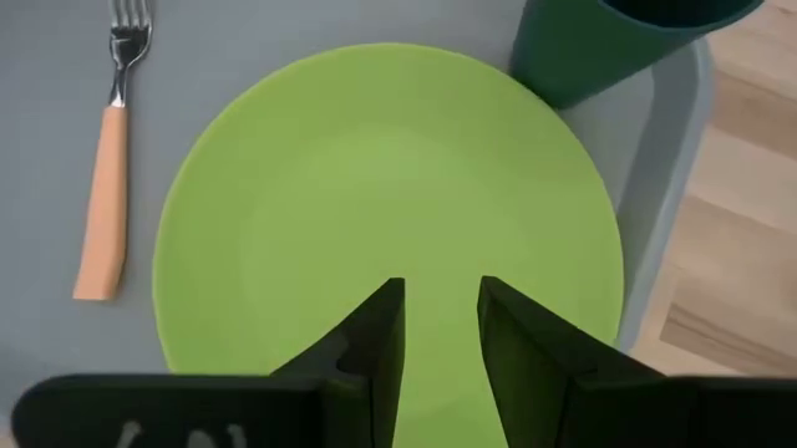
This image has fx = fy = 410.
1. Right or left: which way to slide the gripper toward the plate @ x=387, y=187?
The plate @ x=387, y=187 is positioned to the gripper's left.
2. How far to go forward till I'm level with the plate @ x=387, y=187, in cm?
The plate @ x=387, y=187 lies ahead of the gripper tips, along the gripper axis, by 12cm.
